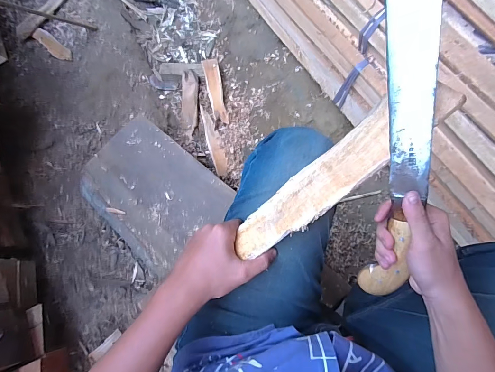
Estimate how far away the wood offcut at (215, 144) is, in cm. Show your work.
Endpoints: (202, 105), (224, 176)
Actual size ≈ 26.8 cm
Size in the image = √((224 − 202)² + (176 − 105)²) = 74 px
Focal length ≈ 290 px
Depth = focal length × actual size / size in the image = 290 × 26.8 / 74 = 105.0 cm
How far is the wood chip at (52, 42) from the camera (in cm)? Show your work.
Endpoints: (34, 31), (71, 60)
Actual size ≈ 17.7 cm
Size in the image = √((71 − 34)² + (60 − 31)²) = 47 px
Depth = focal length × actual size / size in the image = 290 × 17.7 / 47 = 109.2 cm
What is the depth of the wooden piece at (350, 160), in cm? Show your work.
Endpoints: (235, 250), (447, 85)
Actual size ≈ 30.7 cm
Size in the image = √((447 − 235)² + (250 − 85)²) = 269 px
Depth = focal length × actual size / size in the image = 290 × 30.7 / 269 = 33.1 cm
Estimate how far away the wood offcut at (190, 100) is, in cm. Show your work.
Endpoints: (190, 70), (189, 138)
Actual size ≈ 24.9 cm
Size in the image = √((190 − 189)² + (138 − 70)²) = 68 px
Depth = focal length × actual size / size in the image = 290 × 24.9 / 68 = 106.2 cm
